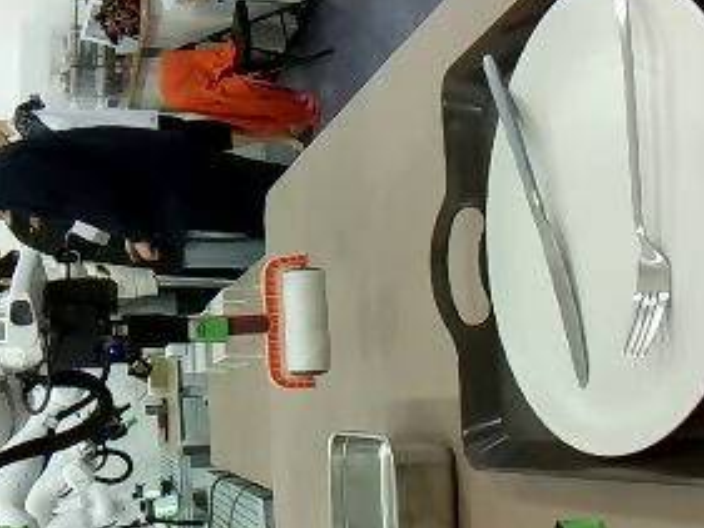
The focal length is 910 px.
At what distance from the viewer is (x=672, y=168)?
42.7 centimetres

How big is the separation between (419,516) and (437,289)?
0.179 metres

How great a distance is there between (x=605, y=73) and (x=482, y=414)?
258mm

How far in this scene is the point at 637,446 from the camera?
0.434 meters

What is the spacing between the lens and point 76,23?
14.210ft

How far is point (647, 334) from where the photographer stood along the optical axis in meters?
0.442

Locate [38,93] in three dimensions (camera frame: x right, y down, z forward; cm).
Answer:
(-154.4, -85.6, 427.3)

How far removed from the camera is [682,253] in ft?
1.384

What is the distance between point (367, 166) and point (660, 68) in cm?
51.8

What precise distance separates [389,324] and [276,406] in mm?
484

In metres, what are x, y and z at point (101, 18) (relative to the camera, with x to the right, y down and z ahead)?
(-1.161, -1.158, 4.041)

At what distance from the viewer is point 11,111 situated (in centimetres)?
422.4

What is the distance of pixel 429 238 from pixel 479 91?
0.480ft

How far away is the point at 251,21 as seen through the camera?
3861mm

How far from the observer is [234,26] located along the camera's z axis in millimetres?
3883

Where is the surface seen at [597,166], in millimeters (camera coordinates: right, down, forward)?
(137, -55, 492)

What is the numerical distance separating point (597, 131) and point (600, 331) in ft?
0.365

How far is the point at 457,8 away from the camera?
71.1cm
